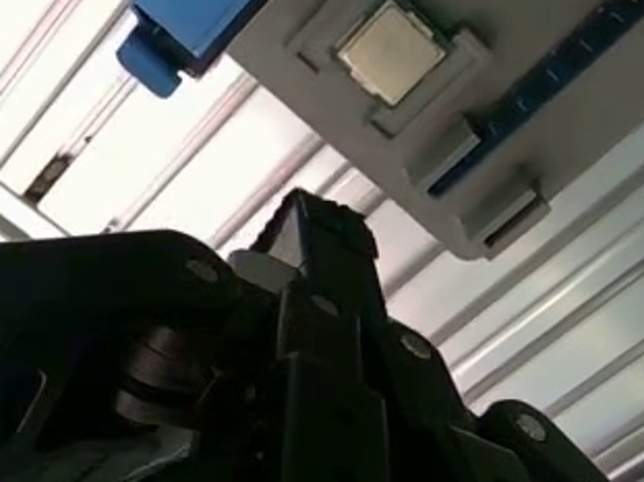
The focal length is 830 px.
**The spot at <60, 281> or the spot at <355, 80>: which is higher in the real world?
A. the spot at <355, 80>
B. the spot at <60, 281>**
B. the spot at <60, 281>

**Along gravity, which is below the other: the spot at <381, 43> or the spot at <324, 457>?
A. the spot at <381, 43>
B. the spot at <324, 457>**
A. the spot at <381, 43>

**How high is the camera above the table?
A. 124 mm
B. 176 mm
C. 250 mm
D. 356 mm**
D. 356 mm

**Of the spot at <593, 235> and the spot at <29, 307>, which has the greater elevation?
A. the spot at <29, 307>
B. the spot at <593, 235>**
A. the spot at <29, 307>

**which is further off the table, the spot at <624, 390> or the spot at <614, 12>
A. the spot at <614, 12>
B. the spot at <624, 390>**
A. the spot at <614, 12>

